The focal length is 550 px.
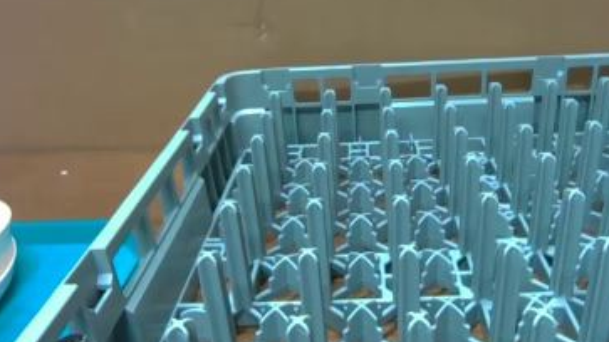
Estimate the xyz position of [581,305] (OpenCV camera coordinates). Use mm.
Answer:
(174, 85, 327)

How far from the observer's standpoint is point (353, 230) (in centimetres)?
42.6

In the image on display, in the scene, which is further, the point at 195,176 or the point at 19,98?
the point at 19,98

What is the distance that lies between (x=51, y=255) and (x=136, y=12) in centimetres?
27.6

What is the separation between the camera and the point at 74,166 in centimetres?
64.8

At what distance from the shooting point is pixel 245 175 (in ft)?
1.459

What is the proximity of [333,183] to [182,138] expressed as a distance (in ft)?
0.502

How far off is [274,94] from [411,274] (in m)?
0.276

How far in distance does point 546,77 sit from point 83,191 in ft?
1.612

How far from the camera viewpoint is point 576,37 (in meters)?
0.539

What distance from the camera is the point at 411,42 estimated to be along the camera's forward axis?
56.8 cm

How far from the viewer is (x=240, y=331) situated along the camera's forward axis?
357 millimetres

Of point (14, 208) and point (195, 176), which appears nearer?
point (195, 176)

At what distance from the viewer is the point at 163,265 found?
355mm

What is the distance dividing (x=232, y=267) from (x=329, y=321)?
0.238 feet

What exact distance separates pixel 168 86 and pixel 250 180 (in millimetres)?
230

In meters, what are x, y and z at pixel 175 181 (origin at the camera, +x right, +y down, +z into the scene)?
(-0.100, 0.009, 0.437)

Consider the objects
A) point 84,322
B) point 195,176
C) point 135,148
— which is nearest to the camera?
point 84,322

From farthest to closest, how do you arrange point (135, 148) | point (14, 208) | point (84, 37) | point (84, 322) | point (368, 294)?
point (135, 148) → point (84, 37) → point (14, 208) → point (368, 294) → point (84, 322)

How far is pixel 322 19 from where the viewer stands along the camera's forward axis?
1.876ft

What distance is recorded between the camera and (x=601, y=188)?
46.0 centimetres

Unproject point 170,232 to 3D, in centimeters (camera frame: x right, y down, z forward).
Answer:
(-8.8, 4.1, 37.1)

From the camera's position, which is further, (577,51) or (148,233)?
(577,51)
